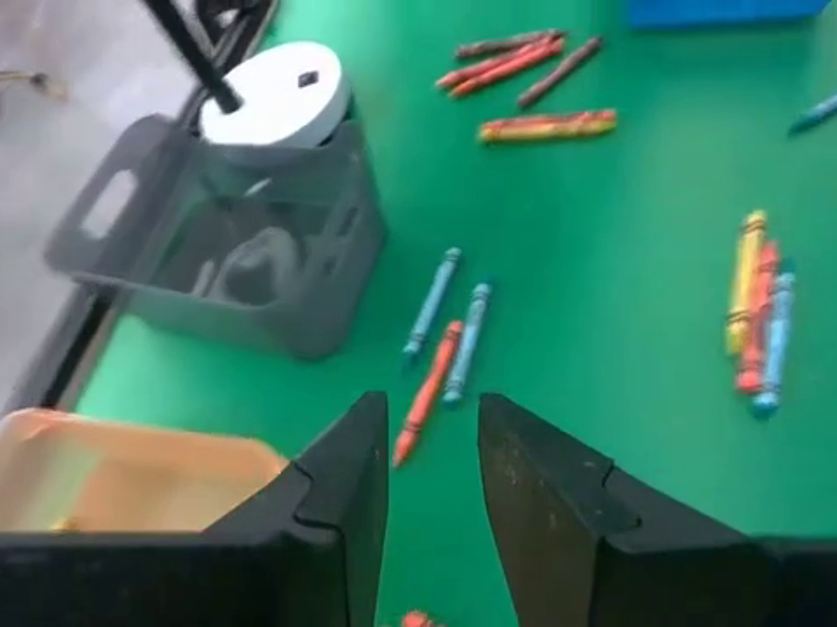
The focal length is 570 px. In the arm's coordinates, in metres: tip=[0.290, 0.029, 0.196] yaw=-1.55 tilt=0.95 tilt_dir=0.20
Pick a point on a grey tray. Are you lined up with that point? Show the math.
Grey tray: pixel (239, 262)
Spot straight below the gripper: (507, 579)
Offset right in the image ~ -0.171 m
Offset up in the image ~ 0.226 m
Image right, in the arm's axes = (cos(yaw), sin(yaw)) = (cos(-1.55), sin(-1.55)) = (0.021, -1.000)
Image up, in the arm's axes = (-sin(yaw), cos(yaw)) = (1.000, 0.021)
Move = offset right * image right + offset up * image up = -0.171 * (0.021, -1.000) + 0.226 * (1.000, 0.021) = (0.222, 0.176) m
Goal = tip + move = (0.290, 0.029) + (0.222, 0.176) = (0.512, 0.205) m
Length of the move = sqrt(0.222**2 + 0.176**2) = 0.283 m
Lined up (within 0.02 m)? 0.283 >= 0.02, so no
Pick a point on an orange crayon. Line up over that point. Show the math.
Orange crayon: pixel (421, 392)
Spot straight below the gripper: (507, 579)
Offset right in the image ~ -0.038 m
Offset up in the image ~ 0.100 m
Image right, in the arm's axes = (cos(yaw), sin(yaw)) = (cos(-1.55), sin(-1.55)) = (0.021, -1.000)
Image up, in the arm's axes = (-sin(yaw), cos(yaw)) = (1.000, 0.021)
Move = offset right * image right + offset up * image up = -0.038 * (0.021, -1.000) + 0.100 * (1.000, 0.021) = (0.099, 0.040) m
Goal = tip + move = (0.290, 0.029) + (0.099, 0.040) = (0.389, 0.069) m
Length of the move = sqrt(0.099**2 + 0.040**2) = 0.107 m
Lined up before the move (within 0.02 m)? 0.107 >= 0.02, so no
